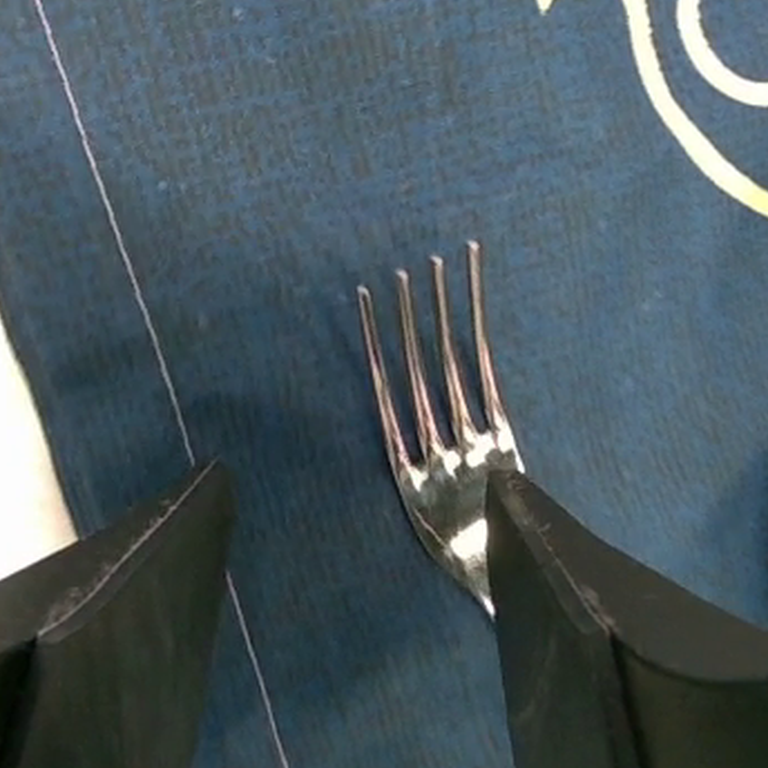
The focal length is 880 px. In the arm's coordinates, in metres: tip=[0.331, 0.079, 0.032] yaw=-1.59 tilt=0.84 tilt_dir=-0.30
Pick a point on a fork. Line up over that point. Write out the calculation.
Fork: at (445, 474)
Where the gripper would land: (343, 475)
Error right in the image ≈ 0.019 m
Error up in the image ≈ -0.001 m
Image right, in the arm's axes = (cos(yaw), sin(yaw)) = (cos(-1.59), sin(-1.59)) = (-0.019, -1.000)
Image up, in the arm's axes = (-sin(yaw), cos(yaw)) = (1.000, -0.019)
Move = error right × image right + error up × image up = 0.019 × (-0.019, -1.000) + (-0.001) × (1.000, -0.019) = (-0.001, -0.019) m
Target = tip + move = (0.331, 0.079) + (-0.001, -0.019) = (0.330, 0.060) m
Distance to move = √((-0.001)² + (-0.019)²) = 0.019 m
Lined up before moving (within 0.02 m)? 0.019 < 0.02, so yes
